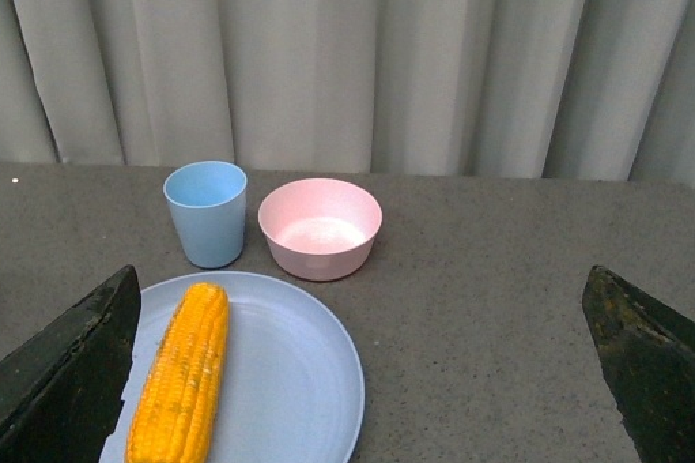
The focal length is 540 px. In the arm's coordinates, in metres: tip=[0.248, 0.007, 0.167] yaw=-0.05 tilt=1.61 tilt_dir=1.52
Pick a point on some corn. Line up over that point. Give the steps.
Corn: pixel (172, 426)
Where the gripper would land: below the picture
Error right in the picture ≈ -0.097 m
Error up in the picture ≈ 0.136 m
Picture right, in the arm's axes = (cos(yaw), sin(yaw)) = (cos(-0.05), sin(-0.05)) = (0.999, -0.050)
Picture up, in the arm's axes = (-sin(yaw), cos(yaw)) = (0.050, 0.999)
Move = error right × picture right + error up × picture up = -0.097 × (0.999, -0.050) + 0.136 × (0.050, 0.999) = (-0.090, 0.141) m
Target = tip + move = (0.248, 0.007) + (-0.090, 0.141) = (0.158, 0.148) m
Distance to move = √((-0.090)² + 0.141²) = 0.167 m
Lined up before moving (within 0.02 m)? 0.167 ≥ 0.02, so no
